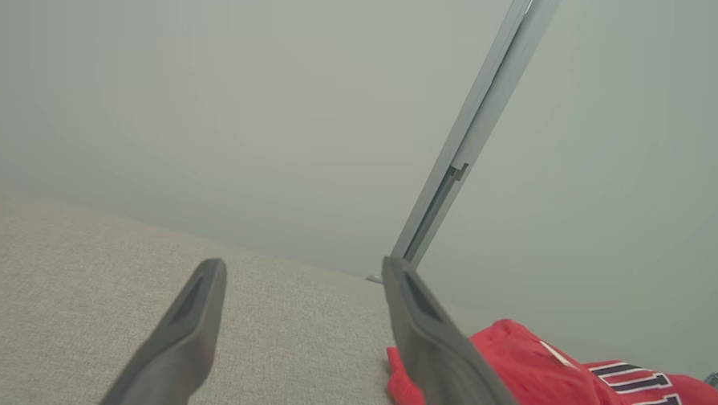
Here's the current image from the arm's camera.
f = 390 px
- the depth at the surface at (x=695, y=115)? In cm, please. Tell me briefly.
- Somewhere near 81.3 centimetres.
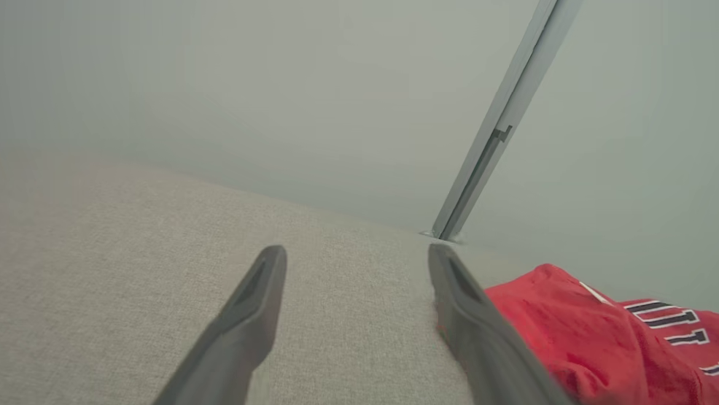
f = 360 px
- the depth at the garment located at (x=625, y=360)? In cm, please. Tell me briefly.
- Somewhere near 24.1 centimetres.
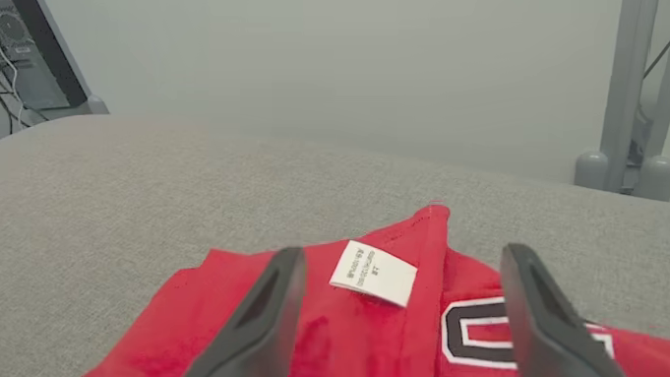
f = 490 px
- the depth at the surface at (x=32, y=117)? In cm, please. Tell me briefly.
- Somewhere near 167.0 centimetres.
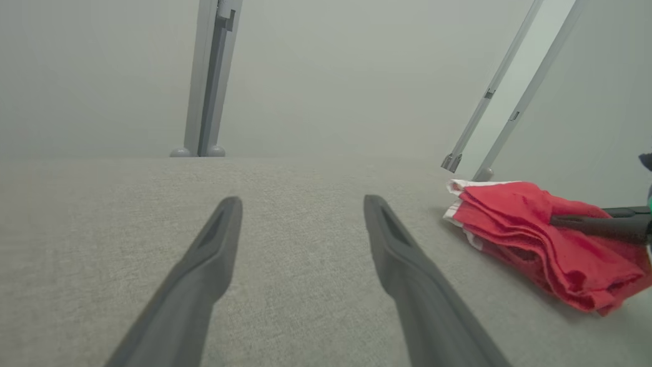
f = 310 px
- the depth at the surface at (x=390, y=113)? In cm, please. Tell me briefly.
- Somewhere near 92.7 centimetres.
